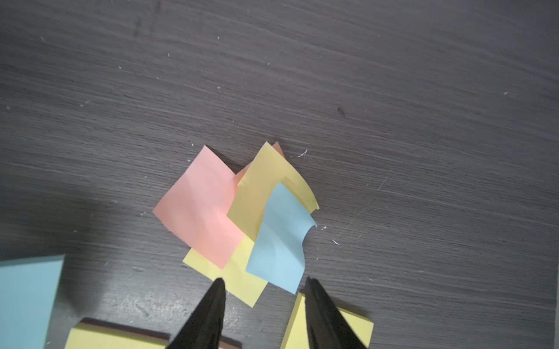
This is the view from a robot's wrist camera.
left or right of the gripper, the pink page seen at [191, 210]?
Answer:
With respect to the fingers, the pink page seen at [191, 210] is located on the left.
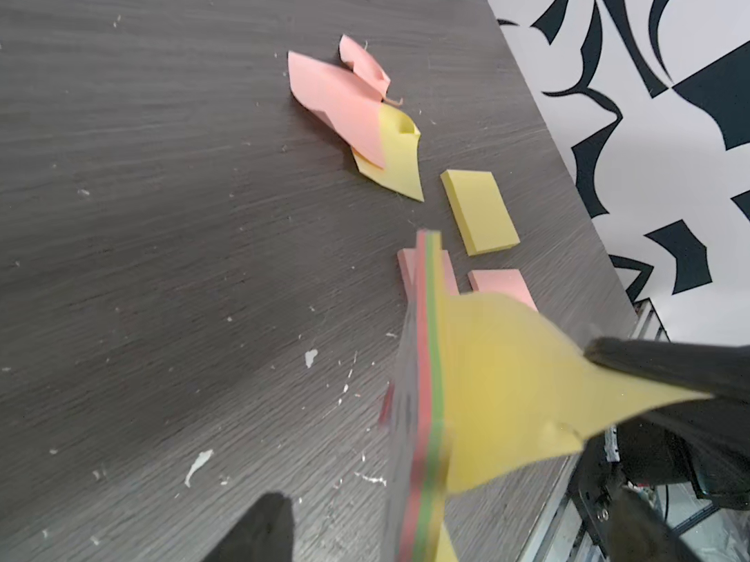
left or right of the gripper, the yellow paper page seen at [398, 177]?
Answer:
With respect to the fingers, the yellow paper page seen at [398, 177] is located on the left.
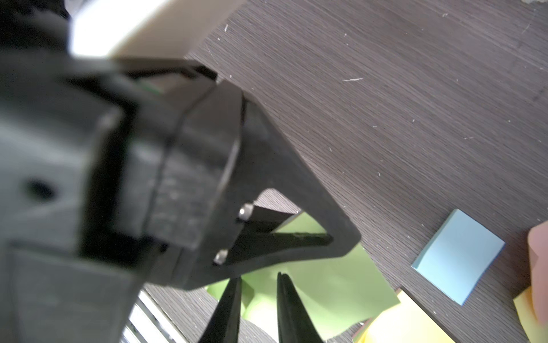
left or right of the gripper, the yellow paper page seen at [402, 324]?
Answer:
With respect to the fingers, the yellow paper page seen at [402, 324] is located on the right.
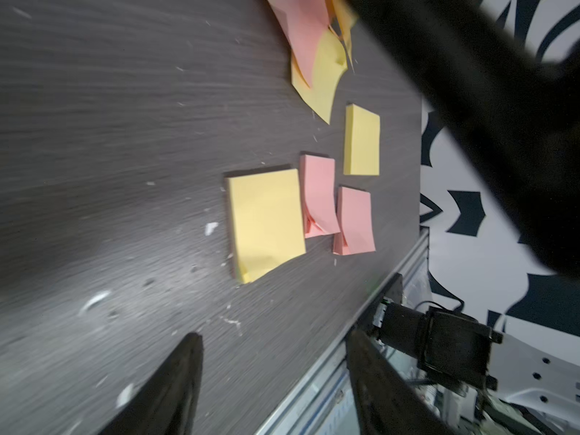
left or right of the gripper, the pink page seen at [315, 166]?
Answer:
With respect to the fingers, the pink page seen at [315, 166] is located on the right.
